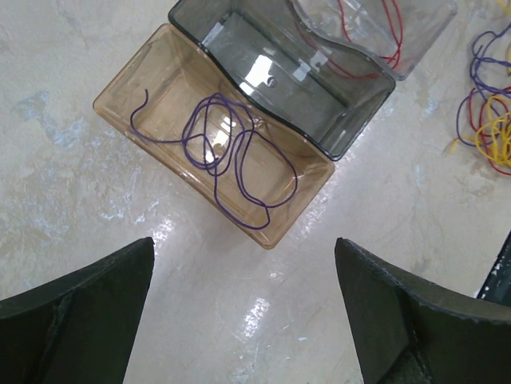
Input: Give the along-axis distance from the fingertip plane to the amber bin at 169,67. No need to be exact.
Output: 18 cm more.
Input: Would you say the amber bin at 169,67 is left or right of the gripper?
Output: Left.
